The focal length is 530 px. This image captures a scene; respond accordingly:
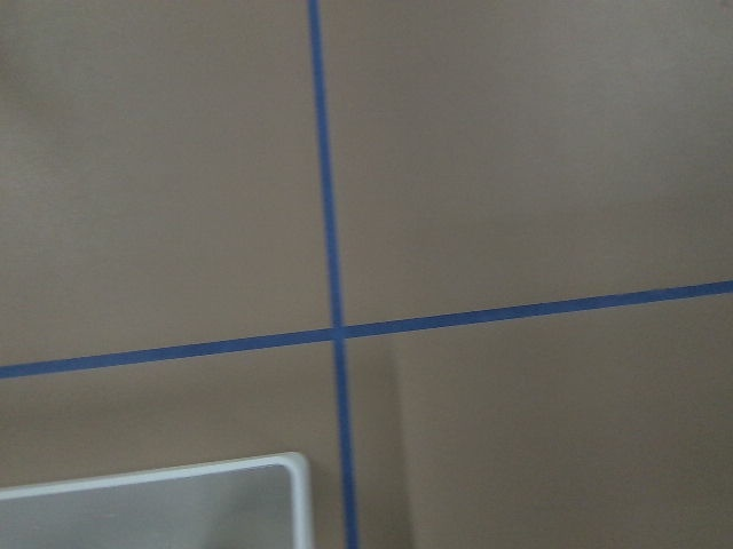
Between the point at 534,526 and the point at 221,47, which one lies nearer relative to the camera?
the point at 534,526

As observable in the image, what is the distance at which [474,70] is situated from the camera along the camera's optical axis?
476 mm

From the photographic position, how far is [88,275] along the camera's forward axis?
44.6 cm

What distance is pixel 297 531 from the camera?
0.404 meters

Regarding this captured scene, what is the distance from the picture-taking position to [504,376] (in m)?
0.425

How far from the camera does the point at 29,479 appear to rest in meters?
0.415

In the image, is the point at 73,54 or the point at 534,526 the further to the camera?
the point at 73,54

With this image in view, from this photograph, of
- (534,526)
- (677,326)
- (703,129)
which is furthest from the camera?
(703,129)

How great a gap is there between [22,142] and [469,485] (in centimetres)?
47.9

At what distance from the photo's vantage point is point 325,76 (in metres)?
0.478

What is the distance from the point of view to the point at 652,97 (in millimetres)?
468

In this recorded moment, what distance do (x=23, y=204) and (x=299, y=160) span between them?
0.241 m

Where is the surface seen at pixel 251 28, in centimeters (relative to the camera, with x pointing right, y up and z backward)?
(-10.6, 22.9, -48.7)

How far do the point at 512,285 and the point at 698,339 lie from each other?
0.503 ft

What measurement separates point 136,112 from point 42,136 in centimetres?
8.5

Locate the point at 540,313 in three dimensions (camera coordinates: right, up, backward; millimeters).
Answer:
(141, -30, -434)

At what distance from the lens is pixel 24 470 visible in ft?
1.366

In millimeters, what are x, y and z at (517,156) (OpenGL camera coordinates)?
(130, 105, -460)

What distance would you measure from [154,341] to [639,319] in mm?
395

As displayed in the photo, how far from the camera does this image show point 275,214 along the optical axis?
17.85 inches

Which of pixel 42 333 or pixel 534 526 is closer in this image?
pixel 534 526

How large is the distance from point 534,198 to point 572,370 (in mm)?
145

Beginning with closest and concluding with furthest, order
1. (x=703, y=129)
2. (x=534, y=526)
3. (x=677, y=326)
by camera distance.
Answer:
1. (x=534, y=526)
2. (x=677, y=326)
3. (x=703, y=129)
